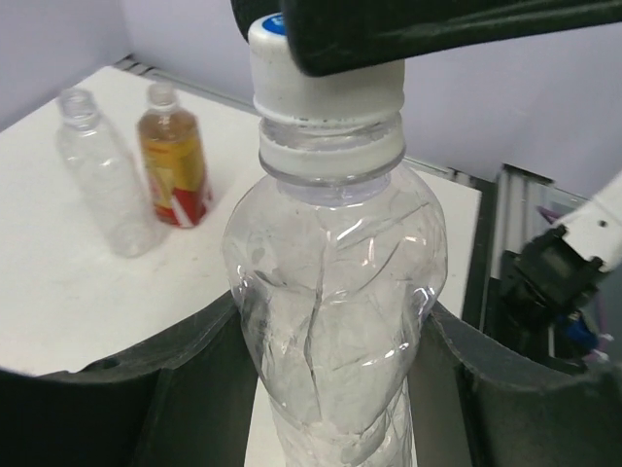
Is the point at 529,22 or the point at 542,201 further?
the point at 542,201

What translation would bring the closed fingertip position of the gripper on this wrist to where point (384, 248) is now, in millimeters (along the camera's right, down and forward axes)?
(8, -15, -56)

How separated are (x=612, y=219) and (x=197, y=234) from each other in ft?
1.552

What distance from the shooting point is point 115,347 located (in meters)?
0.455

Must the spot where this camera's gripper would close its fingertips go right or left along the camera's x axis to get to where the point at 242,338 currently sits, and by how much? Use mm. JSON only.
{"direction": "left", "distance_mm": 27}

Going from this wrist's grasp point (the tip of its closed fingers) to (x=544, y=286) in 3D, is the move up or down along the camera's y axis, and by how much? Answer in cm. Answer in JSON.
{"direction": "down", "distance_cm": 3.7}

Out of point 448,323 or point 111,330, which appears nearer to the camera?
point 448,323

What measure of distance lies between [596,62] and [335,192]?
66.1cm

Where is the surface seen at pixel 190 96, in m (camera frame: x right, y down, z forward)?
(-0.210, -0.239, 0.758)

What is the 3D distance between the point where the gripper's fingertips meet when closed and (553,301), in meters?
0.372

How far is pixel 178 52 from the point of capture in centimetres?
80.7

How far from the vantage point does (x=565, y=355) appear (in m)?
0.491

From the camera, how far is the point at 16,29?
627mm

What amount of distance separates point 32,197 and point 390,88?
62.5 cm

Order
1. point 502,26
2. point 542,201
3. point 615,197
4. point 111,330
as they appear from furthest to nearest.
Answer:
point 542,201 > point 111,330 > point 615,197 > point 502,26

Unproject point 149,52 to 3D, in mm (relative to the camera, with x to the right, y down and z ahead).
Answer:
(-307, -346, 833)

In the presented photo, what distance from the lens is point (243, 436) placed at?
120 millimetres

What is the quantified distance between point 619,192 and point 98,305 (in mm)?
551

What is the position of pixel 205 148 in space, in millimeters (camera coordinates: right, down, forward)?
(-163, -132, 674)

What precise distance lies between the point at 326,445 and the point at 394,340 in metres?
0.038

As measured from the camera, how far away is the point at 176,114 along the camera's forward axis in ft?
1.534

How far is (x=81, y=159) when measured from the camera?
16.14 inches

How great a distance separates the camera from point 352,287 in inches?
3.61

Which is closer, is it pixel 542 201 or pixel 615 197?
pixel 615 197

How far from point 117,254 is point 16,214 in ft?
0.475

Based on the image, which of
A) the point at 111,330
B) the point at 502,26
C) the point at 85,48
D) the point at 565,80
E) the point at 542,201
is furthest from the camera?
the point at 85,48

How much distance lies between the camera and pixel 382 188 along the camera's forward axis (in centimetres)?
9.0
